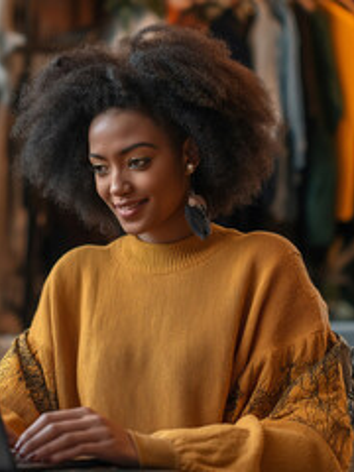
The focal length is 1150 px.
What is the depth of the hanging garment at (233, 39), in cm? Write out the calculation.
Edges: (230, 8), (252, 69)
Physical size: about 20.2 cm
Apparent size = sqrt((252 - 230)^2 + (69 - 8)^2) = 65 px
Distance from the camera = focal length * physical size / apparent size = 1150 * 20.2 / 65 = 357.4 cm
